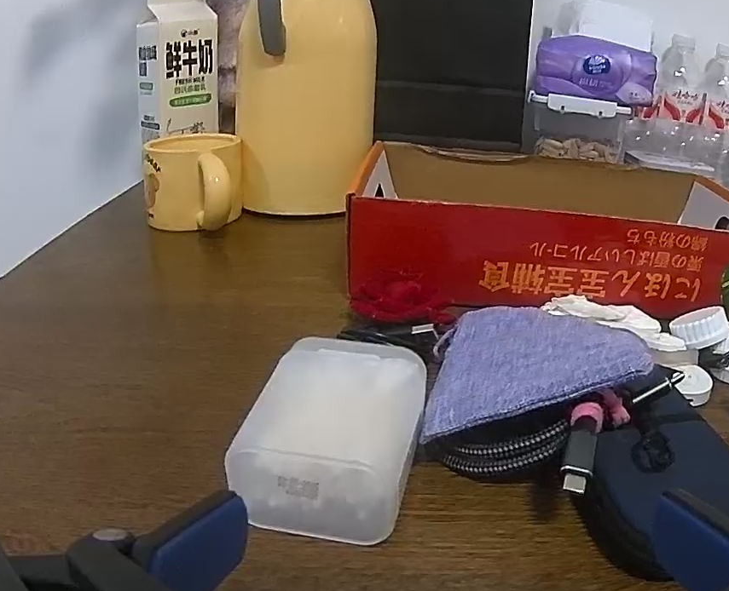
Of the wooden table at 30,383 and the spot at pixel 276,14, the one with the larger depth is the spot at pixel 276,14.
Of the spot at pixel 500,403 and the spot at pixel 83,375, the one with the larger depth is the spot at pixel 83,375.
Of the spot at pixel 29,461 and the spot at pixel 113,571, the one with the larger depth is the spot at pixel 29,461.
